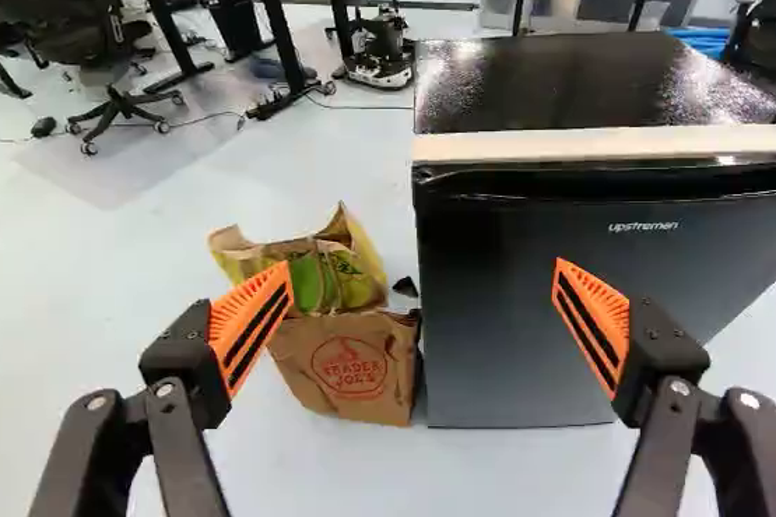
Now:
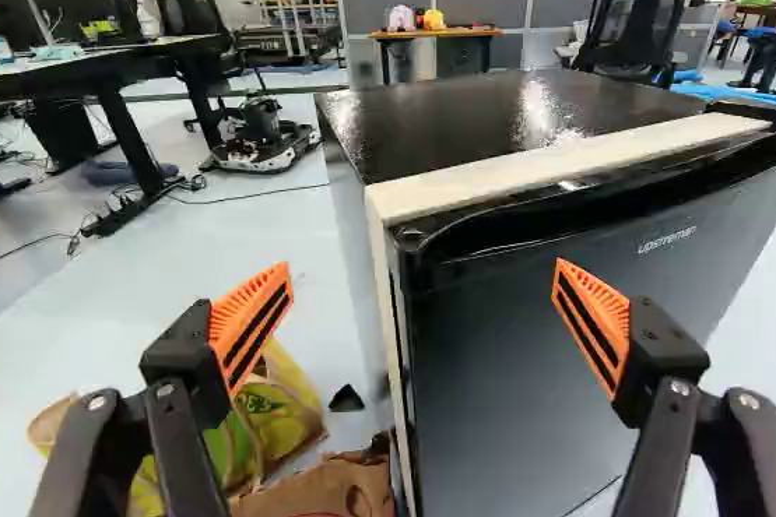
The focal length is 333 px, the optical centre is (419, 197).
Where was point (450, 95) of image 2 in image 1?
[528, 59]
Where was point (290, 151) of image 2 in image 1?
[407, 71]
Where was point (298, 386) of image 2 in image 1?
[371, 263]
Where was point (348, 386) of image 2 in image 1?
[409, 278]
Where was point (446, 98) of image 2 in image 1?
[523, 62]
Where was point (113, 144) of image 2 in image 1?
[272, 43]
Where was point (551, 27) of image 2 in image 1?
out of view
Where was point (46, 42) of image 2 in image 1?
out of view
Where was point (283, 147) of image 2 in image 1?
[401, 67]
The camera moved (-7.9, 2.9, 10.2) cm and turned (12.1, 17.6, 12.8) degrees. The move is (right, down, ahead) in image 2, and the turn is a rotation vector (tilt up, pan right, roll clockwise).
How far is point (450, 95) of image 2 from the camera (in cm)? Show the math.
In image 1: (528, 59)
Lens distortion: small
Corrected for the turn = (528, 59) rotated by (-12.1, -17.6, -12.8) degrees = (397, 132)
Parallax in x = 397 - 450 = -53 px
Pixels from centre = 397 - 419 = -22 px
Depth = (focal length · move right - pixels from centre · move ahead) / parallax = (333 · (-7.9) - (-22) · 10.2) / (-53) = (-2630.7 - (-224.4)) / (-53) = -2406.3 / (-53) = 45.4 cm
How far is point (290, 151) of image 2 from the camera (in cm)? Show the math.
In image 1: (407, 71)
Lens distortion: small
Corrected for the turn = (407, 71) rotated by (-12.1, -17.6, -12.8) degrees = (283, 158)
Parallax in x = 283 - 290 = -7 px, too small to triangulate
Depth by eye ≈ 209.9 cm
